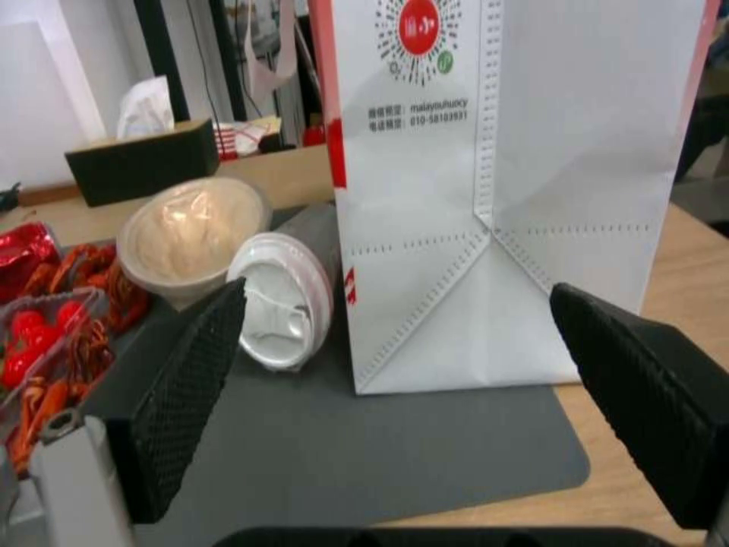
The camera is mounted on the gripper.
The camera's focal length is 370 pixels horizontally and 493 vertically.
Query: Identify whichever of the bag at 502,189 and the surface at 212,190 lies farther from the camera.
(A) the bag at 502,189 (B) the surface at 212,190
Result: B
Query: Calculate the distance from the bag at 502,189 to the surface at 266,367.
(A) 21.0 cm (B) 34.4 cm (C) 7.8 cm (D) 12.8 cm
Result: A
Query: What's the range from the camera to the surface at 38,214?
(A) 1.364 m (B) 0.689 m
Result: B
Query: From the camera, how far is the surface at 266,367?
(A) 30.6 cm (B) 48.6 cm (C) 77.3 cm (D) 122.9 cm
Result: A
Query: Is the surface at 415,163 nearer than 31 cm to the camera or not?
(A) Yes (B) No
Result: A
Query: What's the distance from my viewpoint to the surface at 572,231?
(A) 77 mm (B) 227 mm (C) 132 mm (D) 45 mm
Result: B
